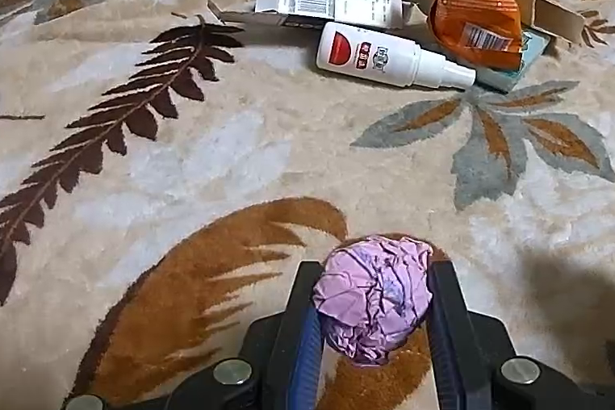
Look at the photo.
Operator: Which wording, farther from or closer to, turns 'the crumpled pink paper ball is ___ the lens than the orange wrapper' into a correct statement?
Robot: closer to
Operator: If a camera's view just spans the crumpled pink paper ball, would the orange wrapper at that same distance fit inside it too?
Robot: no
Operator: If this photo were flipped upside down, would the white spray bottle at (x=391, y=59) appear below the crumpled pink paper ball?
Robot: yes
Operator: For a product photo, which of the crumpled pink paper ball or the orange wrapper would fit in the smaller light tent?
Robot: the crumpled pink paper ball
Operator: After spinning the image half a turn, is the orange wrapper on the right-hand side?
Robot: no
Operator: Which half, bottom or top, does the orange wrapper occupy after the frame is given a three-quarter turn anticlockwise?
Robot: bottom
